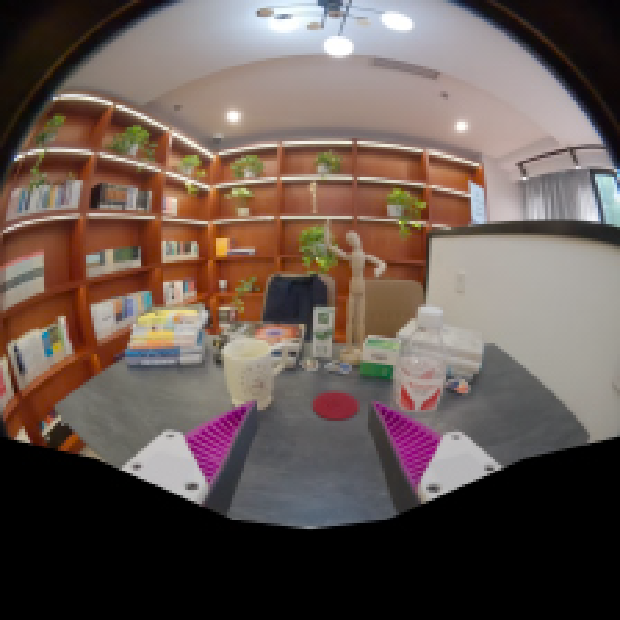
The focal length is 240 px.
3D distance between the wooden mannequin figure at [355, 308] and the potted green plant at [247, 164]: 91.6 in
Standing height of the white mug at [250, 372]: 4.4 in
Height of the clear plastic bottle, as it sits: 8.5 in
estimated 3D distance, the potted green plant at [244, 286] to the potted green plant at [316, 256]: 34.2 in
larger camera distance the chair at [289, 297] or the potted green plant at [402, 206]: The potted green plant
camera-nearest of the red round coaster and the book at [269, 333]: The red round coaster
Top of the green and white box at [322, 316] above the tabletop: 5.0 in
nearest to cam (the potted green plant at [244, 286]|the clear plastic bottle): The clear plastic bottle
